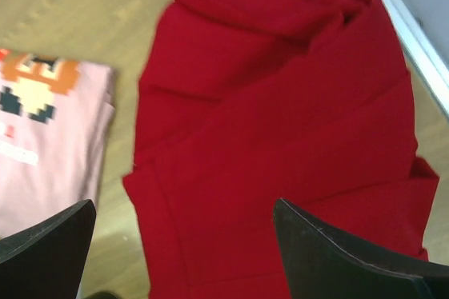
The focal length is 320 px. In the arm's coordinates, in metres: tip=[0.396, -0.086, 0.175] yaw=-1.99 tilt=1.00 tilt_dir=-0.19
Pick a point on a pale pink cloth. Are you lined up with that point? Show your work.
Pale pink cloth: at (2, 188)
Where the gripper would land if it went straight down: (236, 201)
Gap right in the picture ≈ -0.272 m
Gap up in the picture ≈ 0.016 m
Picture right, in the arm's axes = (cos(yaw), sin(yaw)) = (cos(-1.99), sin(-1.99)) = (-0.407, -0.913)
Picture up, in the arm's axes = (-sin(yaw), cos(yaw)) = (0.913, -0.407)
Move = gap right * picture right + gap up * picture up = -0.272 * (-0.407, -0.913) + 0.016 * (0.913, -0.407) = (0.125, 0.242) m
Goal = tip + move = (0.396, -0.086) + (0.125, 0.242) = (0.521, 0.156) m
Length of the move = sqrt(0.125^2 + 0.242^2) = 0.272 m
Lined up (within 0.02 m)? 0.272 >= 0.02, so no
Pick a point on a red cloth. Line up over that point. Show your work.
Red cloth: at (275, 89)
Where the gripper would land if it went straight down: (236, 201)
Gap right in the picture ≈ 0.037 m
Gap up in the picture ≈ 0.083 m
Picture right, in the arm's axes = (cos(yaw), sin(yaw)) = (cos(-1.99), sin(-1.99)) = (-0.407, -0.913)
Picture up, in the arm's axes = (-sin(yaw), cos(yaw)) = (0.913, -0.407)
Move = gap right * picture right + gap up * picture up = 0.037 * (-0.407, -0.913) + 0.083 * (0.913, -0.407) = (0.061, -0.068) m
Goal = tip + move = (0.396, -0.086) + (0.061, -0.068) = (0.457, -0.154) m
Length of the move = sqrt(0.061^2 + (-0.068)^2) = 0.091 m
Lined up before the move (within 0.02 m)? 0.091 >= 0.02, so no
